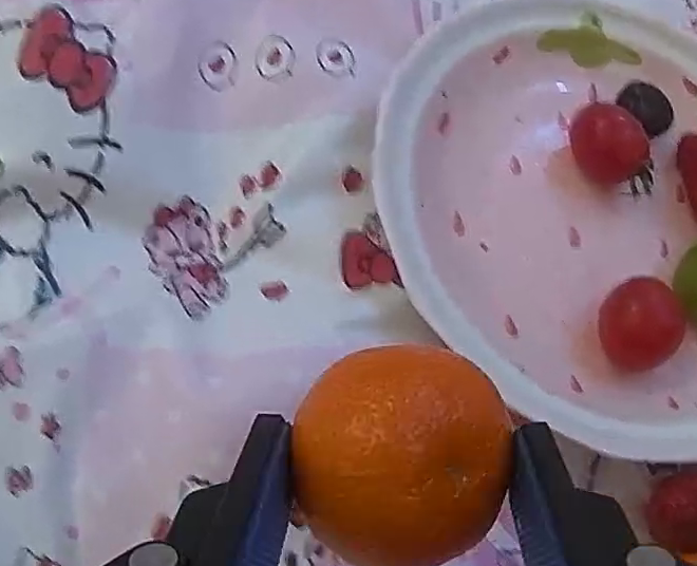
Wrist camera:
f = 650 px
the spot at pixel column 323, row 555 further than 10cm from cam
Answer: Yes
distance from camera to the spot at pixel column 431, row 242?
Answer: About 22.1cm
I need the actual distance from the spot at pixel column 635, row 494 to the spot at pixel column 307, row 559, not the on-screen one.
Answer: About 10.9cm
